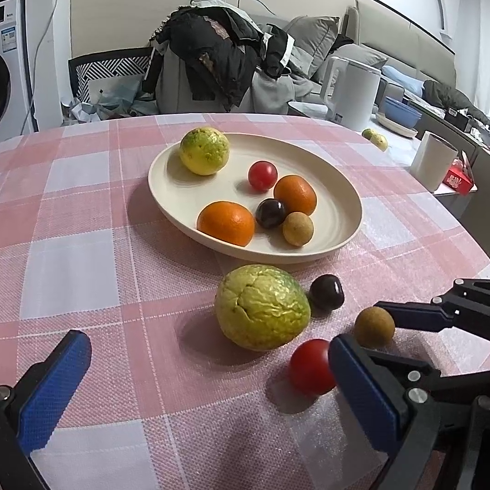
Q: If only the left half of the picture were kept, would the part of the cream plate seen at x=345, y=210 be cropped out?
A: yes
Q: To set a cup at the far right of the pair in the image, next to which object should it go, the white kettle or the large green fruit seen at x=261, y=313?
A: the white kettle
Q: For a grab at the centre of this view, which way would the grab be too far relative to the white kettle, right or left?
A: left
